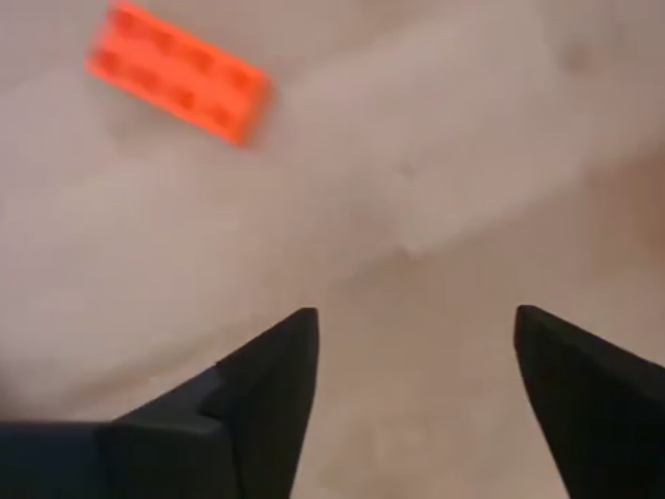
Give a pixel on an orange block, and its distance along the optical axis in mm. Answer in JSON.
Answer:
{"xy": [179, 69], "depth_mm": 179}

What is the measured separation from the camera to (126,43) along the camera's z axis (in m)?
0.178

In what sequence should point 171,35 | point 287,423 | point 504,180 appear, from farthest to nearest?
1. point 504,180
2. point 171,35
3. point 287,423

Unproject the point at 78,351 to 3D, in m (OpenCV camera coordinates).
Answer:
(-0.115, 0.047, 0.215)

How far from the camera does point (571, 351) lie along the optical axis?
2.97 inches

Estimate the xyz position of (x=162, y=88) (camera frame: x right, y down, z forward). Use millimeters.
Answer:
(-66, -63, 182)

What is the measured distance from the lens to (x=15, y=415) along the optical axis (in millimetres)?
219

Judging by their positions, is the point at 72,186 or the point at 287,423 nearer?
the point at 287,423

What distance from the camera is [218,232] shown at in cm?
20.7

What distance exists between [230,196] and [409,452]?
15.0cm

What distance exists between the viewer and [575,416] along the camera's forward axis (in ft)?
0.246

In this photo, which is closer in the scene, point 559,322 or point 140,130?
point 559,322

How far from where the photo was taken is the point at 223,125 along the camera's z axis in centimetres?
18.5

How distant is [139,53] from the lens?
0.584 feet

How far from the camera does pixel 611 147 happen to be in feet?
0.653

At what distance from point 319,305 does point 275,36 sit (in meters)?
0.120

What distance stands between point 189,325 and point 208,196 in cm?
6.0

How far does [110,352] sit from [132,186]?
0.077 metres
